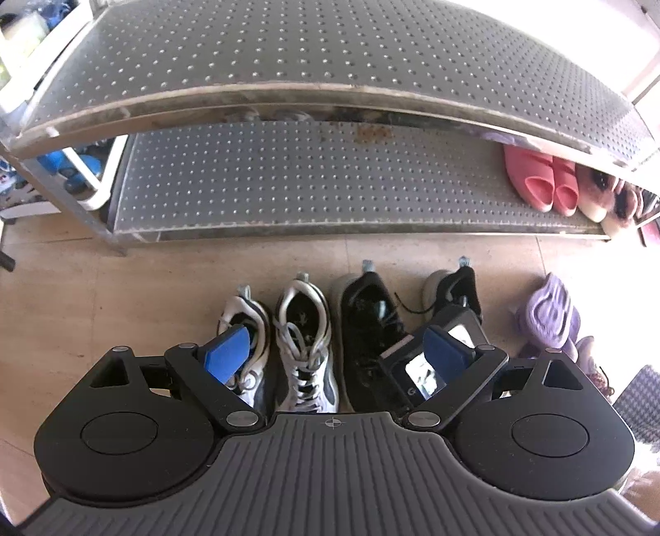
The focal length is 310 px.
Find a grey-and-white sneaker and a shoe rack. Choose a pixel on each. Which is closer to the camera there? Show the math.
Grey-and-white sneaker: pixel (303, 313), depth ≈ 39.6 cm
Shoe rack: pixel (418, 86), depth ≈ 23.7 cm
Depths: 23.7 < 39.6
Answer: shoe rack
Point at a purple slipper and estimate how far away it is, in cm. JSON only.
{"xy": [548, 319], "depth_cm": 43.3}
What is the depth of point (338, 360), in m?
0.421
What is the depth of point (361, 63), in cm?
23.1
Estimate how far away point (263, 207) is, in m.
0.454
